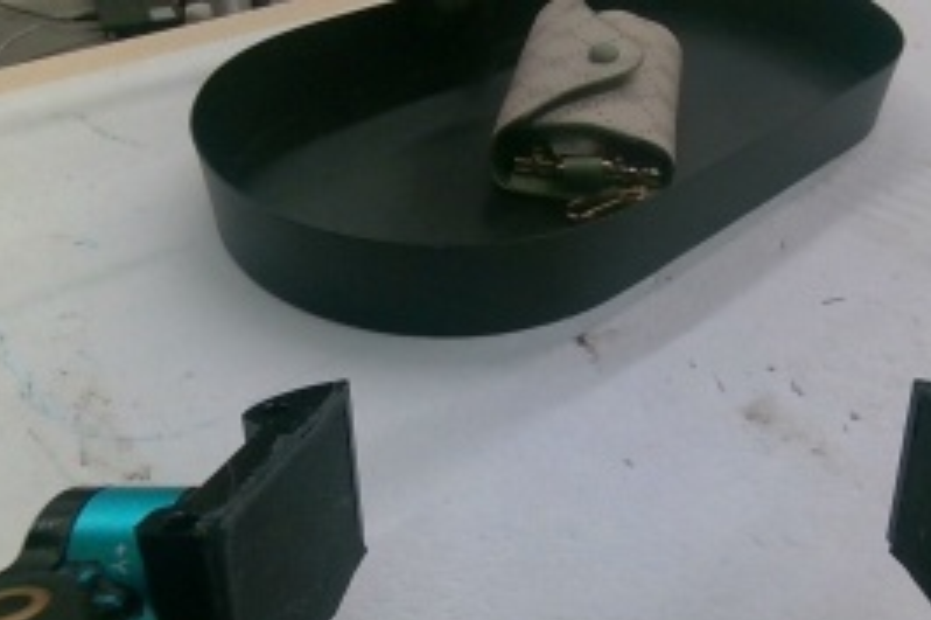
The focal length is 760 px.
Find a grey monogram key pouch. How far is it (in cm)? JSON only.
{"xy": [589, 113], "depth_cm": 24.4}
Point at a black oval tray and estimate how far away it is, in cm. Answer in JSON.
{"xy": [397, 264], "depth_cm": 19.1}
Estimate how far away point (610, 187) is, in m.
0.25
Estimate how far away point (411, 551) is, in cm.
16.2
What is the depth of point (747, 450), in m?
0.19
